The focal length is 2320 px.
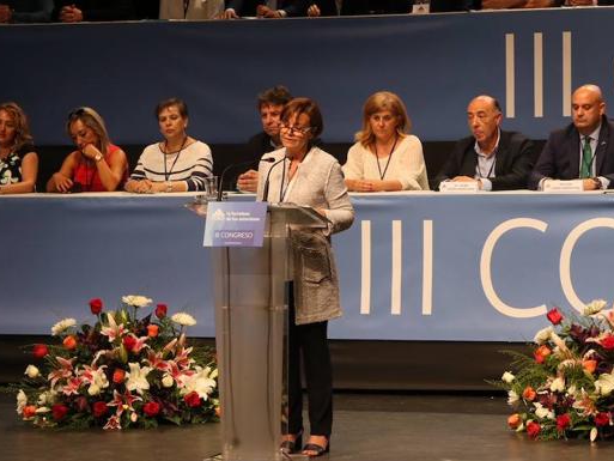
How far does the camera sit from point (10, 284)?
12.1 metres

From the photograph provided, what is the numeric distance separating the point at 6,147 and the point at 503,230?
3.42 meters

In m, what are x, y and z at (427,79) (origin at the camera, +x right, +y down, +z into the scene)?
(0.74, -0.92, 14.16)

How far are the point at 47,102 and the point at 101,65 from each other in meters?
0.46

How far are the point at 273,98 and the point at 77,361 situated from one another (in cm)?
289

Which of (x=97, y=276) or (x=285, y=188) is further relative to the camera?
(x=97, y=276)

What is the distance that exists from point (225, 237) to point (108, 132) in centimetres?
683

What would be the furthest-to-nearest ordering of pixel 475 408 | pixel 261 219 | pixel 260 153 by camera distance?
pixel 260 153
pixel 475 408
pixel 261 219

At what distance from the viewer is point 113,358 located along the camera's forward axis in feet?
34.2

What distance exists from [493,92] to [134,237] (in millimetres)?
3005

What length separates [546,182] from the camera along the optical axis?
454 inches

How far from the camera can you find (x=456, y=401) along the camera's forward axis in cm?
1142

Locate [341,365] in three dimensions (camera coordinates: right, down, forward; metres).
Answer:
(0.18, 0.69, 11.87)

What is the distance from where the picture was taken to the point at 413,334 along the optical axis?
1152 cm

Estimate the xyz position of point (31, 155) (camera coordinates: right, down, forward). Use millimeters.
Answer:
(-1574, -431, 13249)

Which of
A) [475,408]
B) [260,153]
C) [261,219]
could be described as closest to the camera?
[261,219]

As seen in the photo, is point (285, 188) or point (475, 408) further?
point (475, 408)

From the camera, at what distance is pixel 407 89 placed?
14216mm

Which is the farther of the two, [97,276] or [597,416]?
[97,276]

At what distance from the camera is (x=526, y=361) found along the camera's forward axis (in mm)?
11124

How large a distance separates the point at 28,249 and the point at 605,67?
3733 millimetres

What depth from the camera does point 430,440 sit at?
9.76 metres

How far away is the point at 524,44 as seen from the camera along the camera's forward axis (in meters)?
13.8
